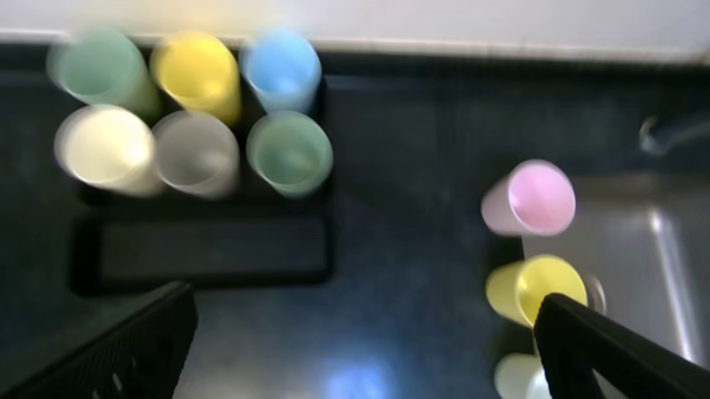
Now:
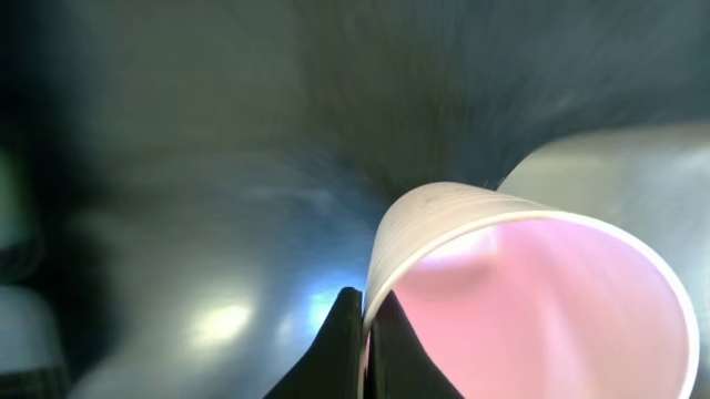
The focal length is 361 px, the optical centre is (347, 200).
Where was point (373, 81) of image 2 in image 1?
[460, 134]
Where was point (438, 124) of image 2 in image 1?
[494, 157]
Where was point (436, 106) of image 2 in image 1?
[492, 148]
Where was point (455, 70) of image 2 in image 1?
[500, 132]
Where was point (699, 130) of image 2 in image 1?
[630, 171]
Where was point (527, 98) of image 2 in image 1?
[537, 147]
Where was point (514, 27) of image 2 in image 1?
[527, 113]
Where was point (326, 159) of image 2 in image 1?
[438, 170]
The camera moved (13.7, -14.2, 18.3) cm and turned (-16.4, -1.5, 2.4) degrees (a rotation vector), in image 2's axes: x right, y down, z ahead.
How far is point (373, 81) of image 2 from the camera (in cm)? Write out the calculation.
Same point in image 1: (460, 134)
Lens distortion: small
Corrected for the turn = (460, 134) rotated by (16.4, 1.5, -2.4) degrees = (477, 11)
Disparity in x = 477 - 373 = 104 px
Pixels from centre = 477 - 347 = 130 px
Depth = (focal length * move right - pixels from centre * move ahead) / disparity = (361 * 13.7 - 130 * 18.3) / 104 = (4945.7 - 2379) / 104 = 2566.7 / 104 = 24.7 cm
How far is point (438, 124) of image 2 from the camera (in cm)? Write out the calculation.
Same point in image 1: (494, 157)
Lens distortion: small
Corrected for the turn = (494, 157) rotated by (16.4, 1.5, -2.4) degrees = (514, 37)
Disparity in y = 37 - 124 = -87 px
Pixels from centre = 37 - 200 = -163 px
Depth = (focal length * move down - pixels from centre * move ahead) / disparity = (361 * (-14.2) - (-163) * 18.3) / (-87) = (-5126.2 - (-2982.9)) / (-87) = -2143.3 / (-87) = 24.6 cm
